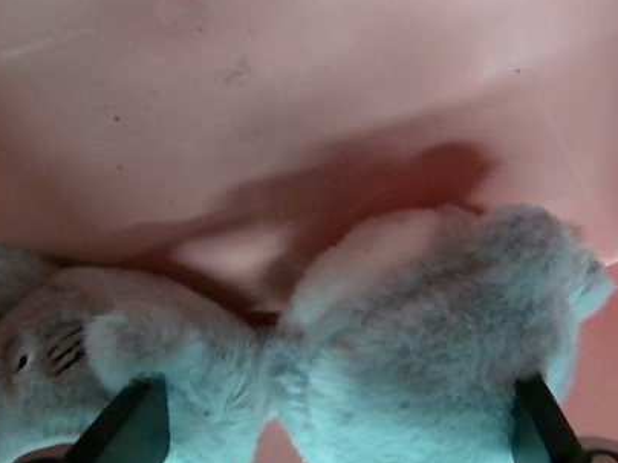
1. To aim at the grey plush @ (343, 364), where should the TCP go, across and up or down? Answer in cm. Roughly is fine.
0 centimeters to the right; 2 centimeters up
